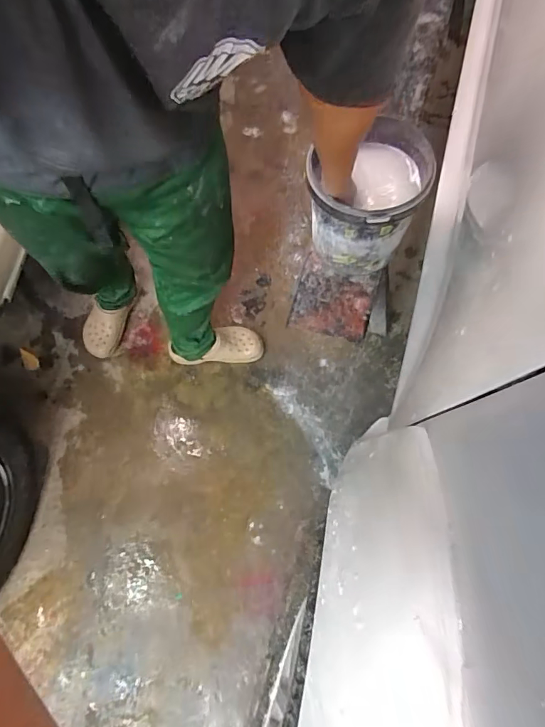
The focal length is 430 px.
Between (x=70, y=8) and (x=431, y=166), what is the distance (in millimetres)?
703

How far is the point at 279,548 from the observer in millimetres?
1155

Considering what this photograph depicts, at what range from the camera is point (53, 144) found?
37.8 centimetres

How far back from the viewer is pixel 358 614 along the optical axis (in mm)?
256

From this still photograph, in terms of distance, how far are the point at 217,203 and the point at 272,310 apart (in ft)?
2.334

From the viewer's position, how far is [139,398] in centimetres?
132.0

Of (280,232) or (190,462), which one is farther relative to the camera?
(280,232)

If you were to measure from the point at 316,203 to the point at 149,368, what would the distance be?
2.561 ft

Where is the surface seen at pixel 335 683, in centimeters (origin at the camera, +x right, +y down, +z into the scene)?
(3.6, 18.3, 24.8)

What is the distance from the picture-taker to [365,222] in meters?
0.763

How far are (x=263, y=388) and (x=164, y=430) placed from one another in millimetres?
320

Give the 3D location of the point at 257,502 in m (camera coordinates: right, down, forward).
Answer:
(-0.043, 0.390, 1.211)

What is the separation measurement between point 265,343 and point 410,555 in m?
1.142

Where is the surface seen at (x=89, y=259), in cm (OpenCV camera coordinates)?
(-37.1, -21.0, 87.6)

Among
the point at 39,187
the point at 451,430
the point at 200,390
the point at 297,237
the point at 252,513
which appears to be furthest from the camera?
the point at 297,237

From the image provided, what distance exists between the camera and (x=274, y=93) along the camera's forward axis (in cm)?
169.9

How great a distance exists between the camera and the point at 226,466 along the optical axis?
48.02 inches

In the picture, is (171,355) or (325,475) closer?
(325,475)

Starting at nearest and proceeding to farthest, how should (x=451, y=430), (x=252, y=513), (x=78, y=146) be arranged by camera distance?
(x=451, y=430)
(x=78, y=146)
(x=252, y=513)

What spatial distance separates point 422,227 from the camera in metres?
1.447

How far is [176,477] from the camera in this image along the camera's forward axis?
4.062 feet

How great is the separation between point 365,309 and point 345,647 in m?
0.777

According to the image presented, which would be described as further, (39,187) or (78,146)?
(39,187)
